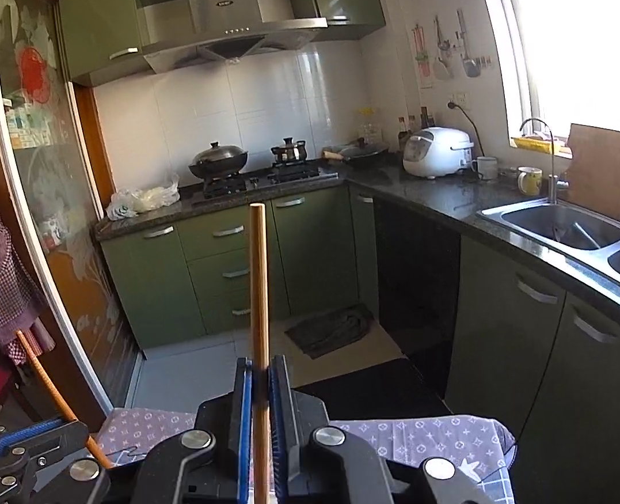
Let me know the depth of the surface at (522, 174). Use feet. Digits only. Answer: 4
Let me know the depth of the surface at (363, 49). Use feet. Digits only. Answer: 7
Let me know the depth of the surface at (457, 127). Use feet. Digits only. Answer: 5
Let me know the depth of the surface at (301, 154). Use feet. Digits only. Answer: 6
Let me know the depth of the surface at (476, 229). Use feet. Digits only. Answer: 3
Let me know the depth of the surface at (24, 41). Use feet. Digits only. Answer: 3
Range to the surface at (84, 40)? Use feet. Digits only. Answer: 4
